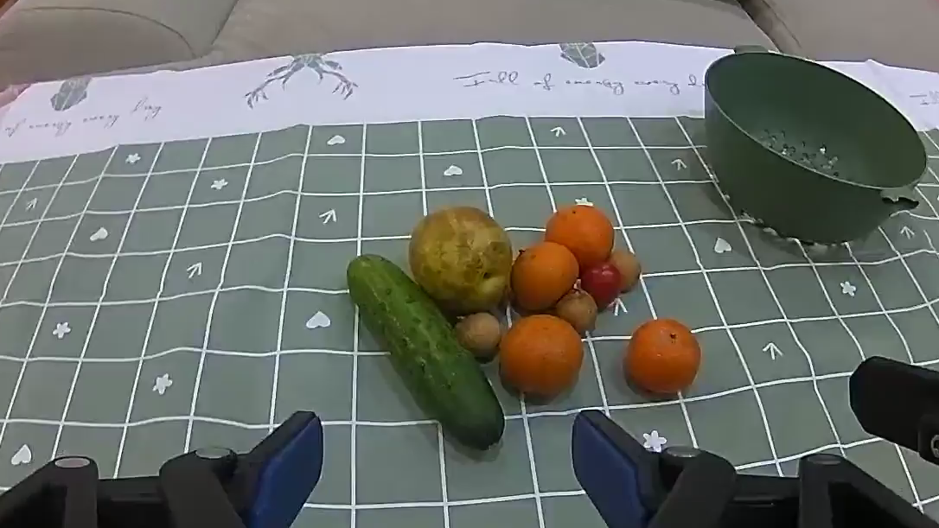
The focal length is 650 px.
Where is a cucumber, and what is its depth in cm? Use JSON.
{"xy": [440, 373], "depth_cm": 33.5}
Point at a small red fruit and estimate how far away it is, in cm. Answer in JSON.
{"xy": [598, 280], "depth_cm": 39.3}
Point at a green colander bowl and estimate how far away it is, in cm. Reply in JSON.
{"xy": [833, 136], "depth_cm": 50.5}
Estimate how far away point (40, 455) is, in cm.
32.3
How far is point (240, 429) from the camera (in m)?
0.344
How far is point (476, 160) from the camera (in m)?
0.515
